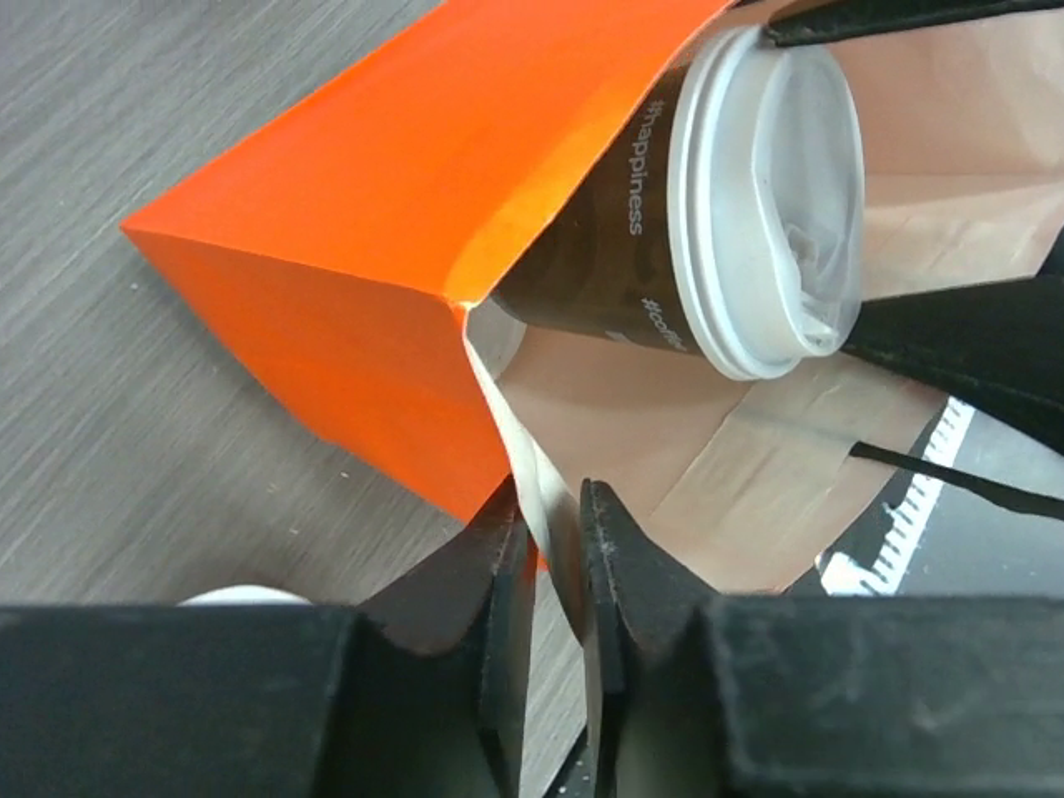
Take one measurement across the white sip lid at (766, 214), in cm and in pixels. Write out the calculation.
Actual span ≈ 7.8 cm
Edges: (766, 44), (766, 378)
Span in pixels = 378 − 44 = 334 px
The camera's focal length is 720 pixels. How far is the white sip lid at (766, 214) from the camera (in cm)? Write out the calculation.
Depth = focal length × actual span / span in pixels = 720 × 7.8 / 334 = 16.8 cm
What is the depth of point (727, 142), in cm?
15.5
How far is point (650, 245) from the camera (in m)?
0.169
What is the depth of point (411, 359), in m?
0.142
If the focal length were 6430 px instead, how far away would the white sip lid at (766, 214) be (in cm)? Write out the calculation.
Depth = focal length × actual span / span in pixels = 6430 × 7.8 / 334 = 150.2 cm
